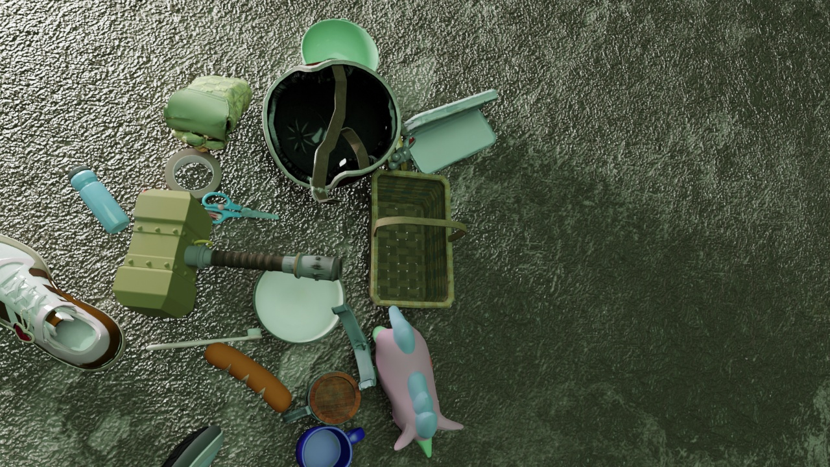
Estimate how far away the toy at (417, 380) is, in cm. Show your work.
Opposite edges: (374, 329), (430, 457)
Actual span parallel to the image plane ≈ 23.1 cm
Span in pixels = sqrt((430 - 374)^2 + (457 - 329)^2) = 140 px
Focal length ≈ 600 px
Distance = focal length * actual span / span in pixels = 600 * 23.1 / 140 = 99.0 cm
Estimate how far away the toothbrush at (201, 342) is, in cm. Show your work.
Opposite edges: (145, 347), (261, 332)
Actual span parallel to the image plane ≈ 19.4 cm
Span in pixels = sqrt((261 - 145)^2 + (347 - 332)^2) = 117 px
Distance = focal length * actual span / span in pixels = 600 * 19.4 / 117 = 99.5 cm
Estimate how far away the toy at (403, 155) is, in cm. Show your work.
Opposite edges: (412, 136), (394, 169)
Actual span parallel to the image plane ≈ 6.9 cm
Span in pixels = sqrt((412 - 394)^2 + (169 - 136)^2) = 38 px
Distance = focal length * actual span / span in pixels = 600 * 6.9 / 38 = 108.9 cm
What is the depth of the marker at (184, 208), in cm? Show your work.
Opposite edges: (134, 211), (222, 214)
Actual span parallel to the image plane ≈ 15.3 cm
Span in pixels = sqrt((222 - 134)^2 + (214 - 211)^2) = 88 px
Distance = focal length * actual span / span in pixels = 600 * 15.3 / 88 = 104.3 cm
